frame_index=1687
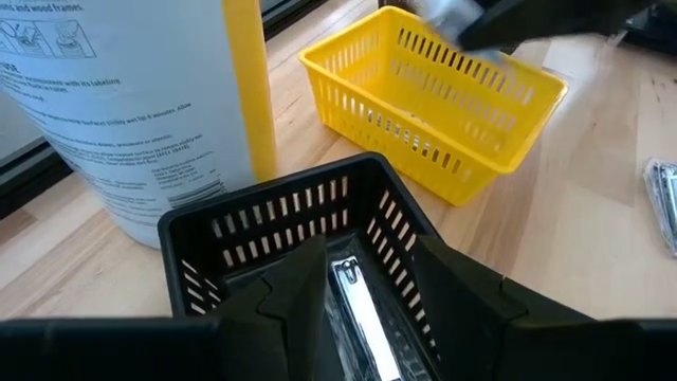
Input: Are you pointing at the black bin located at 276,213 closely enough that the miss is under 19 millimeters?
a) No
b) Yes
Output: a)
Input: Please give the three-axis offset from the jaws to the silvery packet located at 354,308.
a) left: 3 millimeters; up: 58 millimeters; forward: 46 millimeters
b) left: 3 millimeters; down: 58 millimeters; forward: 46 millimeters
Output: b)
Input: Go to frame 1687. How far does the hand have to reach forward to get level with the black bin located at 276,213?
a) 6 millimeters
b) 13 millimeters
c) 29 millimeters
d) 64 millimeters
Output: d)
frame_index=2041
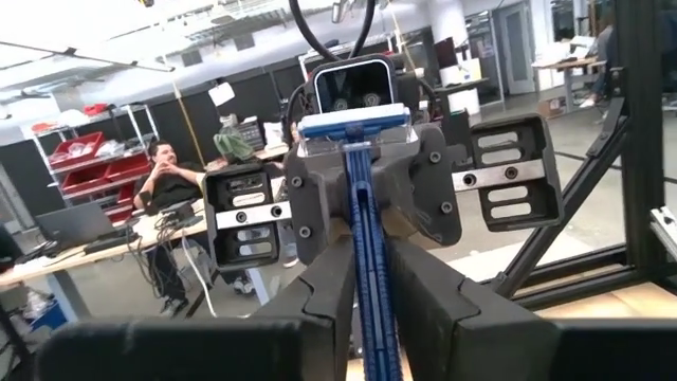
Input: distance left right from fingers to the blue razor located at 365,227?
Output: left: 3 millimeters
